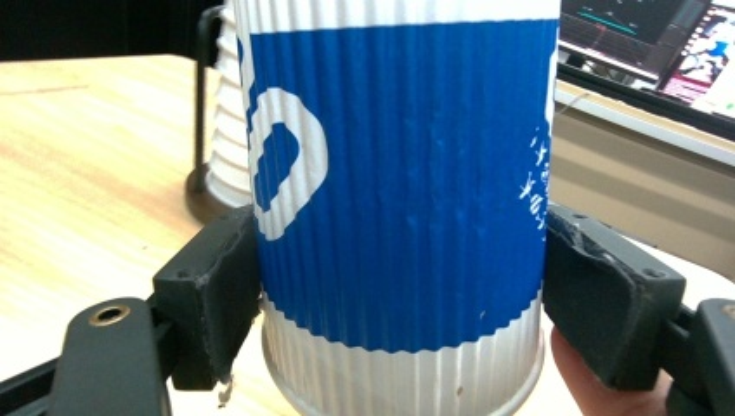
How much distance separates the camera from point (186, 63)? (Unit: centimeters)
~54.9 centimeters
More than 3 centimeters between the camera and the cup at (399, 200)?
yes
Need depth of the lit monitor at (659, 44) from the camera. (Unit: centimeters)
~147.1 centimeters
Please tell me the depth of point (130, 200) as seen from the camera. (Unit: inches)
~10.0 inches
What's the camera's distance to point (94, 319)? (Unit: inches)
~2.4 inches
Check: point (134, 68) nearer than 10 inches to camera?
no
